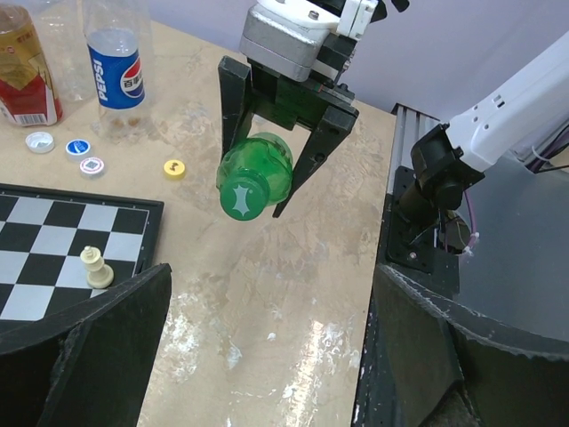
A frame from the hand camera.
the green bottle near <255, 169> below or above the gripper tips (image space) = above
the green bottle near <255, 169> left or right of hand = left
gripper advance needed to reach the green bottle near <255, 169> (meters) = 0.107
